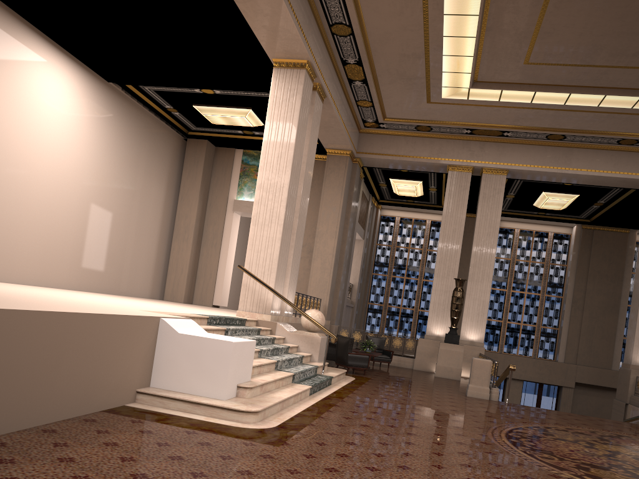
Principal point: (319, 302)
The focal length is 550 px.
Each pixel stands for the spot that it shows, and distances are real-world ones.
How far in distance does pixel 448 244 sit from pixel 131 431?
533 inches

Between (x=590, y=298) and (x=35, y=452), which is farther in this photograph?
(x=590, y=298)

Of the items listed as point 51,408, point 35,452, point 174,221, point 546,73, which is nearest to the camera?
point 35,452

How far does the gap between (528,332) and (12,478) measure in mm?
22508

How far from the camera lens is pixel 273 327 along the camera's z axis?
1111 cm

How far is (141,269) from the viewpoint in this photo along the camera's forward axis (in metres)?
16.8

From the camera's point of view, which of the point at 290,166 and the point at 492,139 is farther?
the point at 492,139

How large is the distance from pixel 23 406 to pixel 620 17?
11.5 meters

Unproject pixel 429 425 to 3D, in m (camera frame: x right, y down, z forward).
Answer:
(1.46, 1.63, 7.28)

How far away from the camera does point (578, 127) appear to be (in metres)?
15.0

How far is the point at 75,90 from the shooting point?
1290 centimetres

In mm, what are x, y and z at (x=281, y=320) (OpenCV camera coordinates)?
(-831, 397, 11902)

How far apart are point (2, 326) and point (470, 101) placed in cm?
1322

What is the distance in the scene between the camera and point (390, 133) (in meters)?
17.2

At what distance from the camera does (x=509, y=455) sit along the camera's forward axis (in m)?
6.11

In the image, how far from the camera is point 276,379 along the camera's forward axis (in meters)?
7.53

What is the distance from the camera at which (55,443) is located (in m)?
4.18

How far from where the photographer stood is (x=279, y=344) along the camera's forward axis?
10.3 m

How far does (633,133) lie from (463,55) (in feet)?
20.1

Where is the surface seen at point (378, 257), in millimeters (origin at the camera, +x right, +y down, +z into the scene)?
(2643, -2003, 24637)

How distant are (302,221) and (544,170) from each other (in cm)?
813

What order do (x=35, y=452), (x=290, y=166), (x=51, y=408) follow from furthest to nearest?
(x=290, y=166)
(x=51, y=408)
(x=35, y=452)

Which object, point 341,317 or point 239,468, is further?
point 341,317
